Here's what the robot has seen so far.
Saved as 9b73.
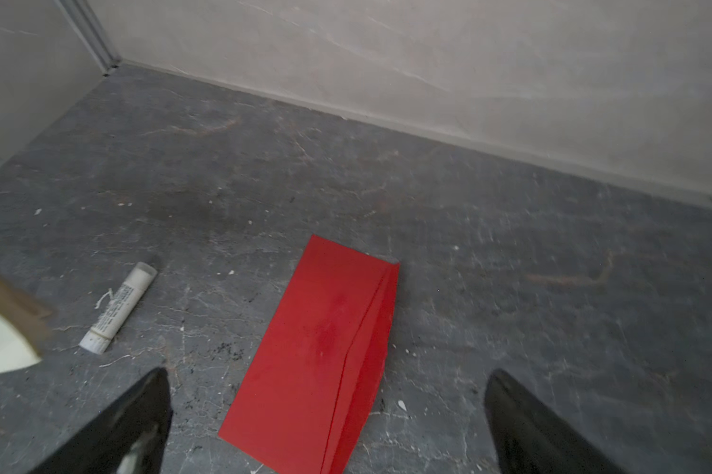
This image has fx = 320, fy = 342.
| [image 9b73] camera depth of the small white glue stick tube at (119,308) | 36.4 cm. |
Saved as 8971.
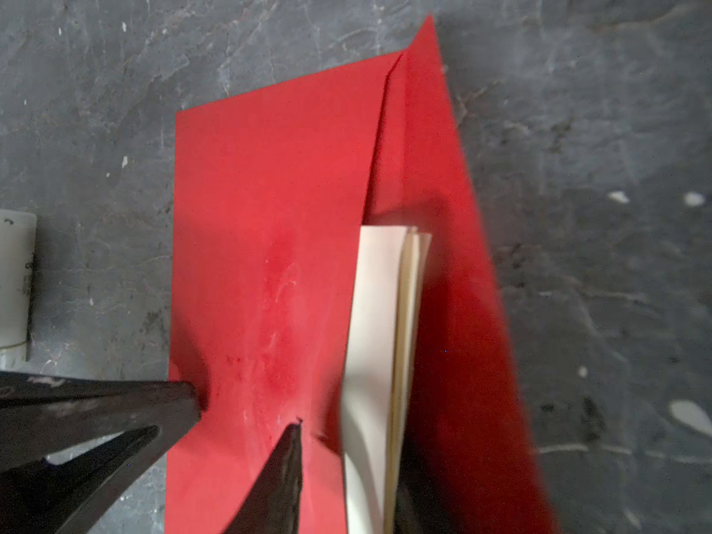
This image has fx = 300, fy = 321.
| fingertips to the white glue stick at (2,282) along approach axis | 10.4 cm. |
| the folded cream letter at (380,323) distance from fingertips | 3.8 cm. |
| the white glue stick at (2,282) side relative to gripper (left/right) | Left. |
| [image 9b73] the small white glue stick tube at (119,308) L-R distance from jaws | Left 23.5 cm. |
